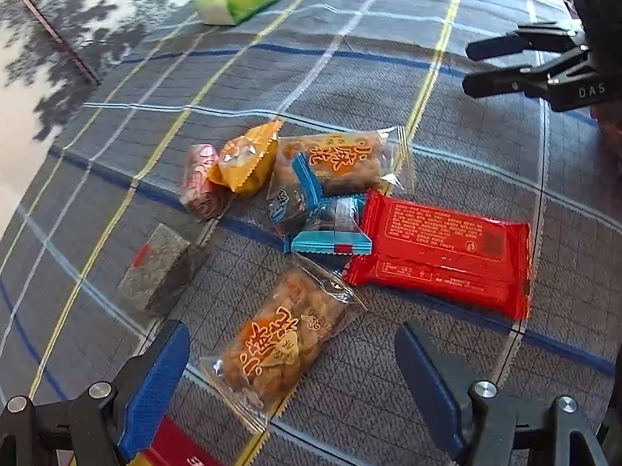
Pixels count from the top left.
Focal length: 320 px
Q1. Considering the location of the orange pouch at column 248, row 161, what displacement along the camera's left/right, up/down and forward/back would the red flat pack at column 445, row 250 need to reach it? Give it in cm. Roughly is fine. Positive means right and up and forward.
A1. [-11, +6, +3]

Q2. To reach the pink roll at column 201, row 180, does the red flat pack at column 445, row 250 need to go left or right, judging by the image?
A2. left

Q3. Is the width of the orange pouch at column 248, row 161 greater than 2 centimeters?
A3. Yep.

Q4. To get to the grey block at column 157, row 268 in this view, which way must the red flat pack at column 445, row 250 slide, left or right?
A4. left

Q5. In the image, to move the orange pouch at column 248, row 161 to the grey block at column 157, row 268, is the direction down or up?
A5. down

